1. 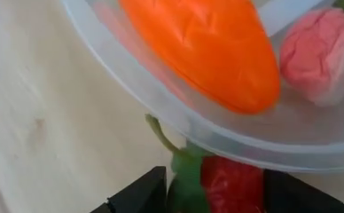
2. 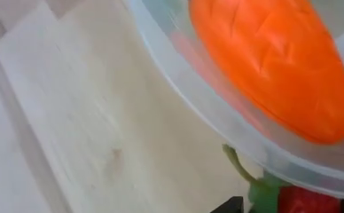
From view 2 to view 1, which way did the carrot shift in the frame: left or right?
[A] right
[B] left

[B]

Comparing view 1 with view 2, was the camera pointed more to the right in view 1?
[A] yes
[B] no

[A]

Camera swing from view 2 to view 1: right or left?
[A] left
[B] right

[B]

